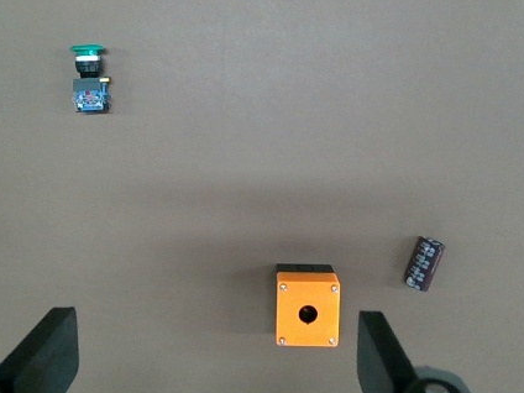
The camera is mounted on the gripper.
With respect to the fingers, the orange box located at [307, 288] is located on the right.
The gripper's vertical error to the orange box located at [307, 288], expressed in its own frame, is 5.7 inches down.
